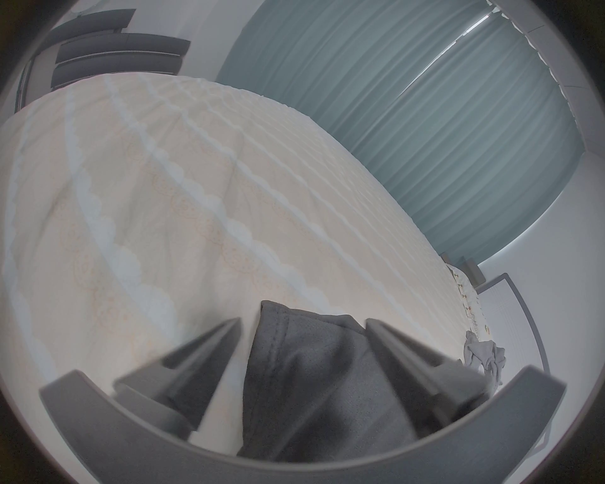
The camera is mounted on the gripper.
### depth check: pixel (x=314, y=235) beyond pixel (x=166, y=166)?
yes

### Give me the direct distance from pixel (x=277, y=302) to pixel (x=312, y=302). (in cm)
3

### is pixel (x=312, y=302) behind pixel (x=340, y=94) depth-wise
no

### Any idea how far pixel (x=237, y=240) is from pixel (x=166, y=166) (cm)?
10

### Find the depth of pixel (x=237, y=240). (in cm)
12

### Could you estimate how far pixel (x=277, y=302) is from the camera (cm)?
11

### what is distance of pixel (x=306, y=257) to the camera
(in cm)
15

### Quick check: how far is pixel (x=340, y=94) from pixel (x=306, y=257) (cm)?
150

